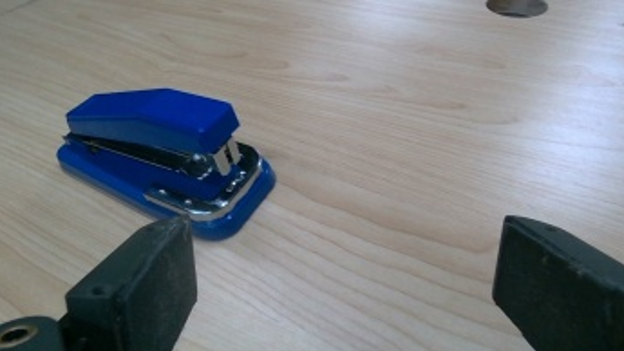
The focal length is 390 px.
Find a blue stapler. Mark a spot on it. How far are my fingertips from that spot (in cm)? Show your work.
Where the fingertips would meet: pixel (345, 239), depth ≈ 11.2 cm
Blue stapler: pixel (127, 134), depth ≈ 19.6 cm
Forward = object depth - fingertip depth = 19.6 - 11.2 = 8.4 cm
Right of the fingertips ≈ -10.2 cm
Down from the fingertips ≈ -4.8 cm
Straight-line distance = √(forward² + right² + down²) = √(8.4² + (-10.2)² + (-4.8)²) = 14.1 cm
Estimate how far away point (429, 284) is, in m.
0.17
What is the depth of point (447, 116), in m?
0.25
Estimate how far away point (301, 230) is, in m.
0.20
